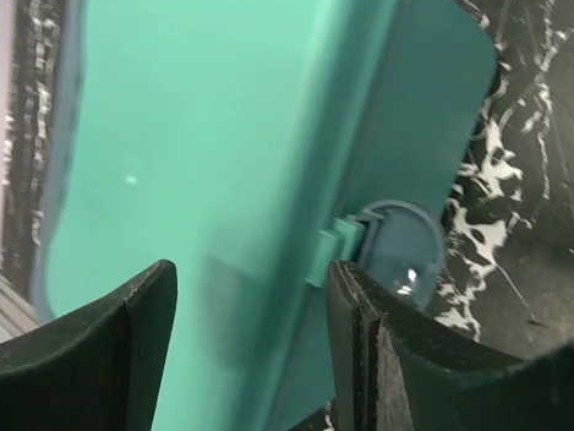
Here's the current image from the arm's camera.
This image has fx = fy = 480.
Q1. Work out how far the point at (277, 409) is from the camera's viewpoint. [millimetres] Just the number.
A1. 186

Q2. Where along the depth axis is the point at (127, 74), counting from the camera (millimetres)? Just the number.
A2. 188

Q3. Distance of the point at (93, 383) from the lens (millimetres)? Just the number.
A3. 75

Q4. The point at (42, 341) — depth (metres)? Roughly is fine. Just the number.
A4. 0.08

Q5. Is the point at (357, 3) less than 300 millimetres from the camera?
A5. yes

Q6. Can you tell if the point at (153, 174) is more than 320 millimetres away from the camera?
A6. no

